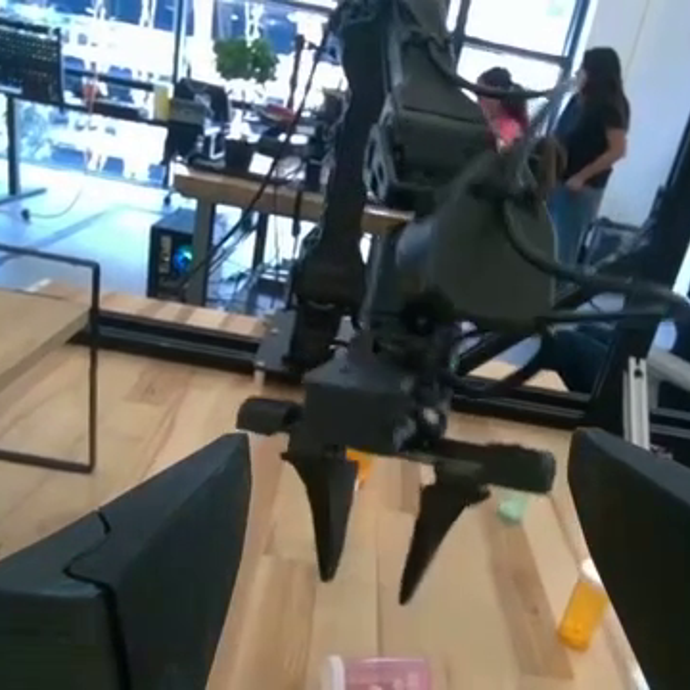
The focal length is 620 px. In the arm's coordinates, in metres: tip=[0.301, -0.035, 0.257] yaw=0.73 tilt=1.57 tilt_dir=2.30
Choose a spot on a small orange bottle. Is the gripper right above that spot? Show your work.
Small orange bottle: at (587, 602)
Going straight down, the gripper lands: below the image
Error right in the image: about 0.198 m
Error up in the image: about 0.245 m
Image right, in the arm's axes = (cos(yaw), sin(yaw)) = (cos(0.73), sin(0.73)) = (0.745, 0.667)
Image up, in the arm's axes = (-sin(yaw), cos(yaw)) = (-0.667, 0.745)
Move = error right * image right + error up * image up = 0.198 * (0.745, 0.667) + 0.245 * (-0.667, 0.745) = (-0.016, 0.315) m
Goal = tip + move = (0.301, -0.035) + (-0.016, 0.315) = (0.285, 0.280) m
Distance to move = sqrt((-0.016)^2 + 0.315^2) = 0.315 m
Lined up (within 0.02 m)? 0.315 >= 0.02, so no
